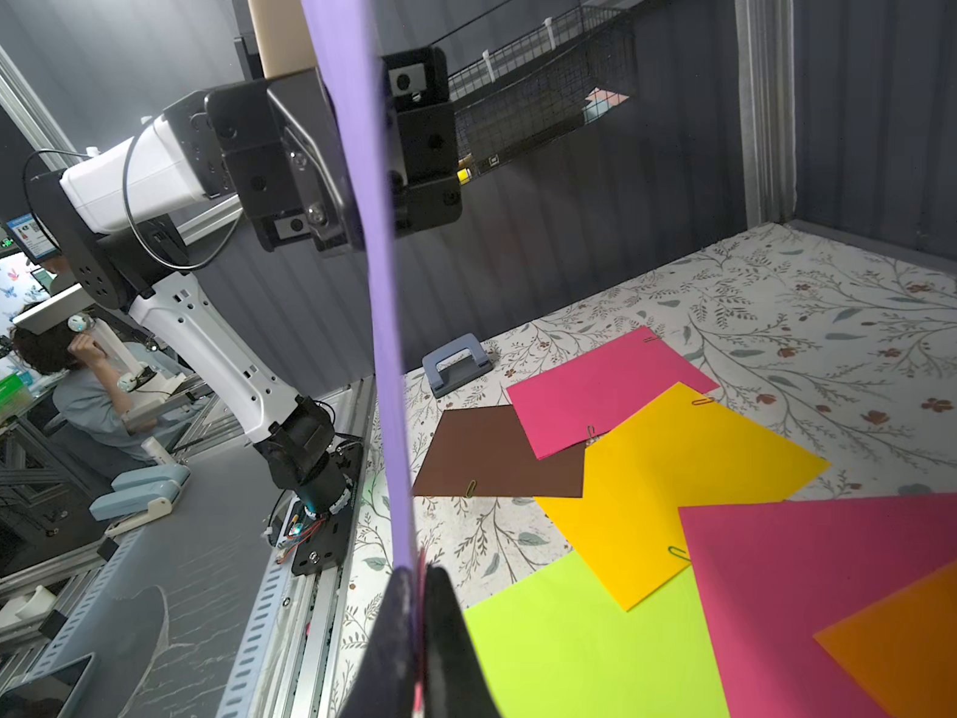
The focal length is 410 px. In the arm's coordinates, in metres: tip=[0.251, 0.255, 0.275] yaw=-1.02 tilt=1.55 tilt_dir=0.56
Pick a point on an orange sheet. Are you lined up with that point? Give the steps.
Orange sheet: at (911, 630)
Where the gripper would land if lowered vertically: below the image
Error right in the image: about 0.207 m
Error up in the image: about 0.087 m
Image right, in the arm's axes = (cos(yaw), sin(yaw)) = (cos(-1.02), sin(-1.02)) = (0.523, -0.852)
Image up, in the arm's axes = (-sin(yaw), cos(yaw)) = (0.852, 0.523)
Move = error right * image right + error up * image up = 0.207 * (0.523, -0.852) + 0.087 * (0.852, 0.523) = (0.182, -0.131) m
Target = tip + move = (0.251, 0.255) + (0.182, -0.131) = (0.433, 0.124) m
Distance to move = sqrt(0.182^2 + (-0.131)^2) = 0.224 m
Lined up (within 0.02 m)? 0.224 >= 0.02, so no
